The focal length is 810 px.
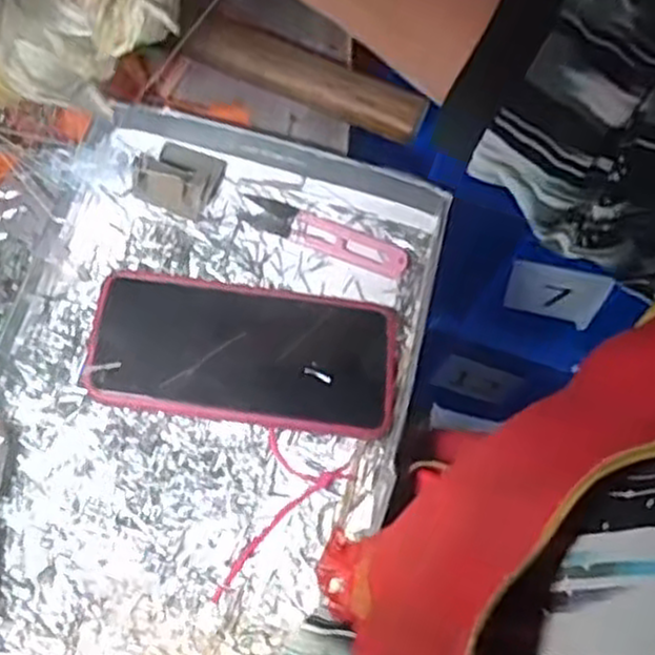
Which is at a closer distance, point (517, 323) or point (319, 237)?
point (319, 237)

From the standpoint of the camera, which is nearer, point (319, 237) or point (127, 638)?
point (127, 638)

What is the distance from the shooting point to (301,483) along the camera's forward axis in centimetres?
41.8

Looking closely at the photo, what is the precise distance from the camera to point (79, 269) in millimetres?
448

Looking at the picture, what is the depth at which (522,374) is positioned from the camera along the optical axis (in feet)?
3.515

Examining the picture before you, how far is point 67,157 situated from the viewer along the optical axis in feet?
1.448

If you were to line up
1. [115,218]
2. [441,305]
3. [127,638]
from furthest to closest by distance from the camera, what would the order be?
1. [441,305]
2. [115,218]
3. [127,638]

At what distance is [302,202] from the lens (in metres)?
0.496

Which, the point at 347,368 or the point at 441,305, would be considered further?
the point at 441,305

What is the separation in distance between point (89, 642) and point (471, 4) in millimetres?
316

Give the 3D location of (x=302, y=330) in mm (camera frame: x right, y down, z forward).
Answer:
(-15, 3, 437)

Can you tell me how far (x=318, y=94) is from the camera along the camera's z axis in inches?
20.14

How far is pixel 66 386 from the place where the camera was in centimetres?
40.3

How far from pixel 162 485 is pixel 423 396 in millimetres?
817

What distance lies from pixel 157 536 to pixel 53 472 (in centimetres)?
6.0

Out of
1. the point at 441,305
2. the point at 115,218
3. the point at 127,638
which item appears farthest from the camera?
the point at 441,305

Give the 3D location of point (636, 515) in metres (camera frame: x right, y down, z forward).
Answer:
(0.081, 0.051, 0.221)

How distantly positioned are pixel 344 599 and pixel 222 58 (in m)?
0.345

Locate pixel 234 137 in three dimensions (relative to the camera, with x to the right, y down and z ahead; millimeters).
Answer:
(-56, -109, 479)

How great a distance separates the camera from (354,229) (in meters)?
0.500

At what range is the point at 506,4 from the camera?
1.036 feet

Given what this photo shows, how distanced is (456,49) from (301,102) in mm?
199

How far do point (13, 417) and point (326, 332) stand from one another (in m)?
0.169
